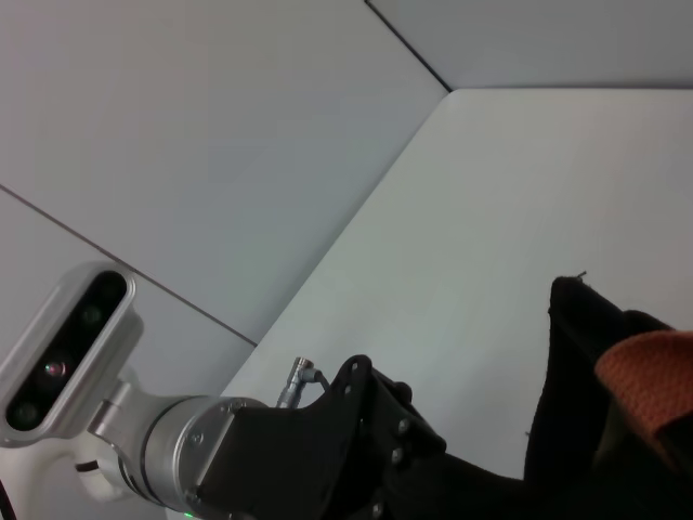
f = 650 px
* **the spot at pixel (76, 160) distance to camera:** 69cm
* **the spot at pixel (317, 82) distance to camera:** 77cm
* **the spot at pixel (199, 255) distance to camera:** 77cm
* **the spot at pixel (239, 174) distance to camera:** 76cm
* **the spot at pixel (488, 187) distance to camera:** 64cm
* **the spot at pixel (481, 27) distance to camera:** 66cm
